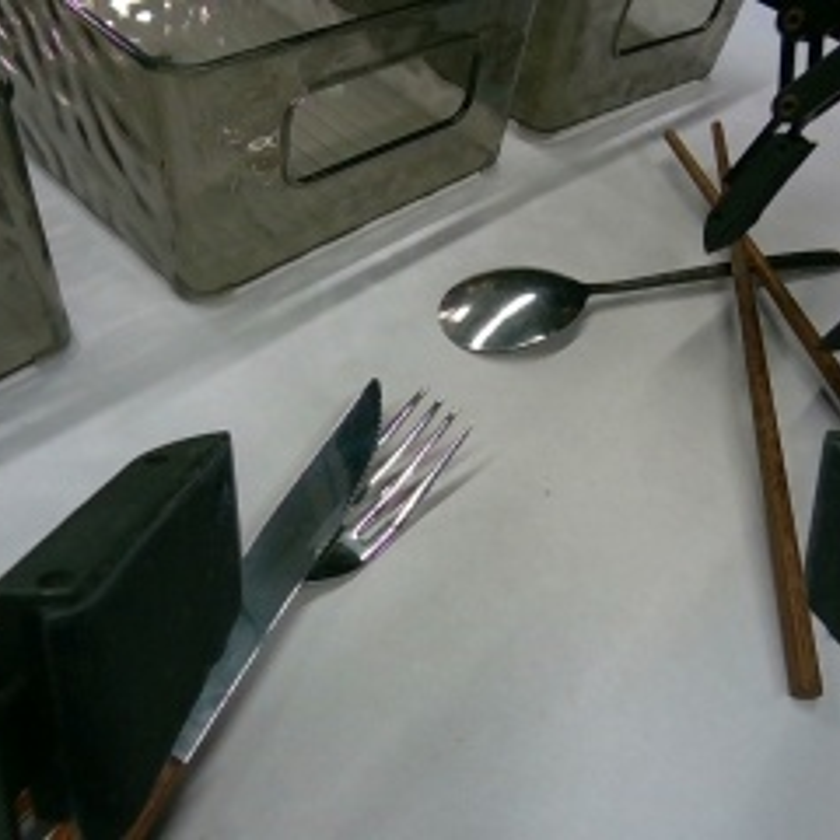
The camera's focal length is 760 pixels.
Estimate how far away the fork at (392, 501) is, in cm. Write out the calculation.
Actual span ≈ 1.7 cm
Edge pixels: (360, 480), (412, 515)
Span in pixels = √((412 − 360)² + (515 − 480)²) = 63 px
Depth = focal length × actual span / span in pixels = 760 × 1.7 / 63 = 20.5 cm
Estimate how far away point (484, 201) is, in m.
0.298
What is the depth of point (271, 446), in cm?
20.7
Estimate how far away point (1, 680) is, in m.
0.064
